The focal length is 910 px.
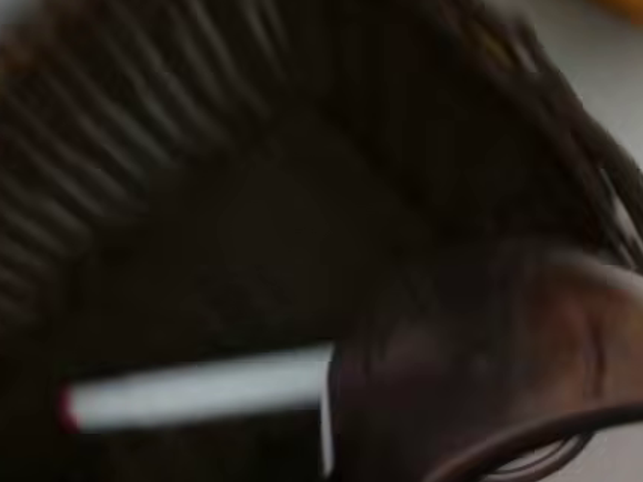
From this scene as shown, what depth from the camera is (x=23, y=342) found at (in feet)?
1.189

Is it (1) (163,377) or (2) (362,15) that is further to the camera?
(1) (163,377)

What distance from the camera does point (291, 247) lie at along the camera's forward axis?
0.351 m

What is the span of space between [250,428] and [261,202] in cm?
8.7

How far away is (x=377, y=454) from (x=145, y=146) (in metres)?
0.263

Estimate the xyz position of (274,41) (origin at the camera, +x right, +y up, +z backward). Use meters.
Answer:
(-0.018, 0.077, -0.353)

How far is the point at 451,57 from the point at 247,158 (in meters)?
0.108

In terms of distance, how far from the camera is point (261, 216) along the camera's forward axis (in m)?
0.355

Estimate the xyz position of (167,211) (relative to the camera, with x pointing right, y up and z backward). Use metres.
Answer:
(-0.061, 0.012, -0.362)

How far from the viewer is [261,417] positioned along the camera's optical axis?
13.31 inches

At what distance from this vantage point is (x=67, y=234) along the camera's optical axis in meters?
0.358

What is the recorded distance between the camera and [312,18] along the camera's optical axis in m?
0.331

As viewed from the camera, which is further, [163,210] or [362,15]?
[163,210]

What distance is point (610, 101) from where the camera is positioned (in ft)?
1.109

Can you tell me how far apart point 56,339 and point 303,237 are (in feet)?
0.350

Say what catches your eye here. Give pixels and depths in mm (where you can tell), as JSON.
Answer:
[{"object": "cup", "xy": [535, 362]}, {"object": "white-pink marker", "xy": [198, 387], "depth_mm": 346}]

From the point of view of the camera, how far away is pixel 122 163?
355 mm
